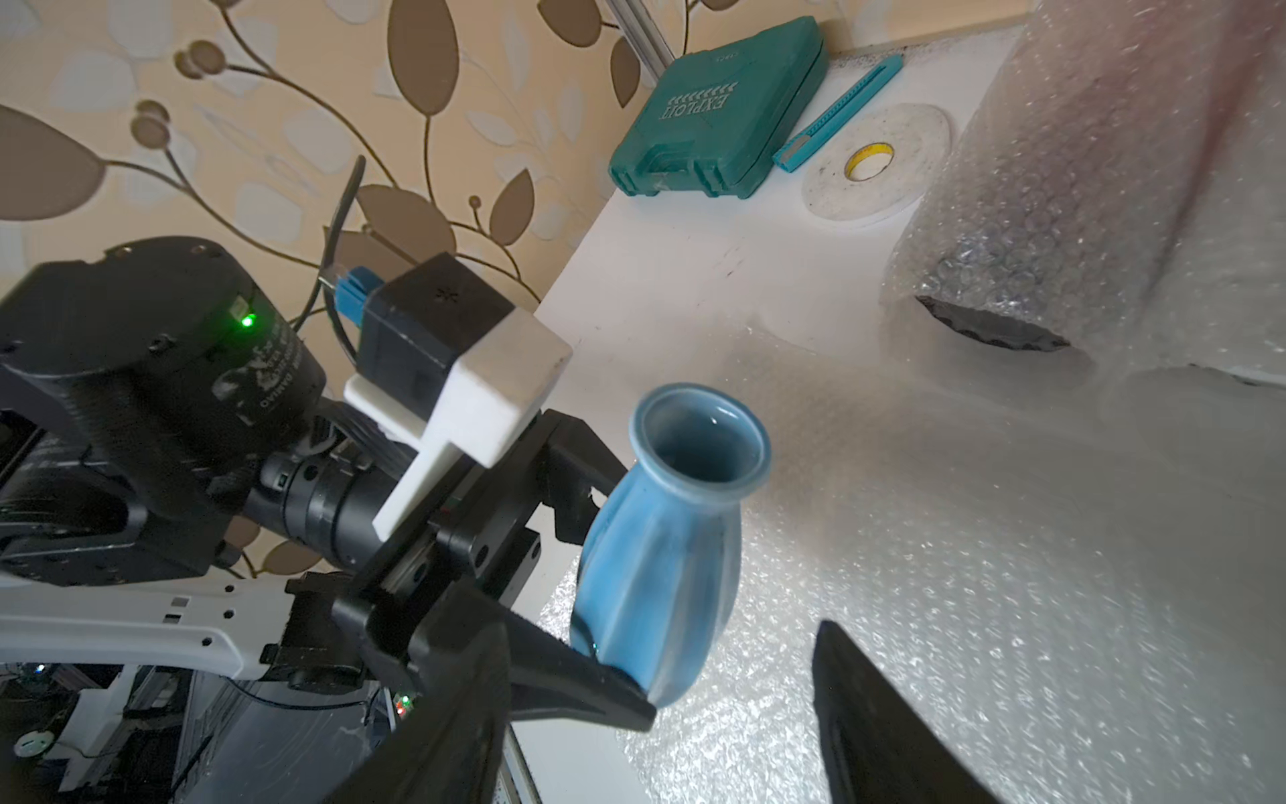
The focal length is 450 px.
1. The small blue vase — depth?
12.4 cm, roughly.
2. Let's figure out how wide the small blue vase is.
4.6 cm, roughly.
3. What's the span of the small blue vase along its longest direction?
Around 8.7 cm long.
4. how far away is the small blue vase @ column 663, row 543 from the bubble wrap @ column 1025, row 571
My estimate is 21.7 cm.
